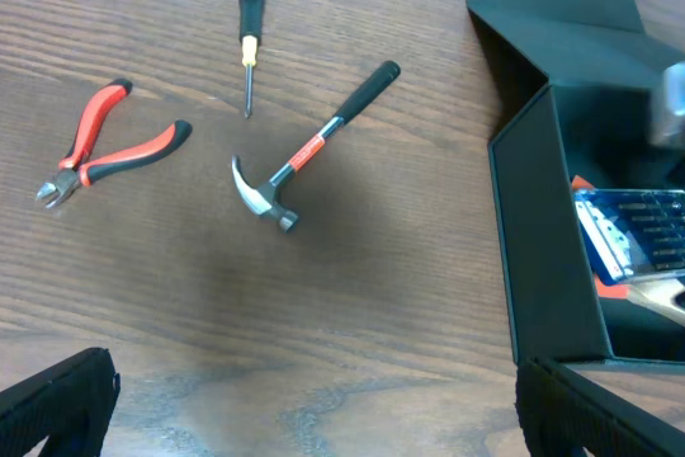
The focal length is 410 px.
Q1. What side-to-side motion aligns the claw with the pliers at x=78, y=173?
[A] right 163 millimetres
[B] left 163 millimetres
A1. [B] left 163 millimetres

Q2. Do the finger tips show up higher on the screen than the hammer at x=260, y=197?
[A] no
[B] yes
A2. [A] no

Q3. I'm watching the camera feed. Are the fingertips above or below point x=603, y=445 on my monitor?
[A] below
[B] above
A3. [B] above

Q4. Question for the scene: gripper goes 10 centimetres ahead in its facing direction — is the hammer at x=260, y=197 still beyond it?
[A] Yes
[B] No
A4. [A] Yes

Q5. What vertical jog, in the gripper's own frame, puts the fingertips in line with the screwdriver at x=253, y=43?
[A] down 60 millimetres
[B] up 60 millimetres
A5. [B] up 60 millimetres

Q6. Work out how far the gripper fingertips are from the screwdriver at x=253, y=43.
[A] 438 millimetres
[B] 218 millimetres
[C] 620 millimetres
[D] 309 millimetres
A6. [D] 309 millimetres

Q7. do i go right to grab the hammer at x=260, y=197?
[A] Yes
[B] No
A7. [B] No

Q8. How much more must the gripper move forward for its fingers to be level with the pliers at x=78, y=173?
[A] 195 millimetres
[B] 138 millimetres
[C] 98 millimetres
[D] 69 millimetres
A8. [A] 195 millimetres

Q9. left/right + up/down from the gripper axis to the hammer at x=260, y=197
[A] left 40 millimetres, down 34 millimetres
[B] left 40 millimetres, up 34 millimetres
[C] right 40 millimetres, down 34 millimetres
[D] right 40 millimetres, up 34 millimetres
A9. [A] left 40 millimetres, down 34 millimetres

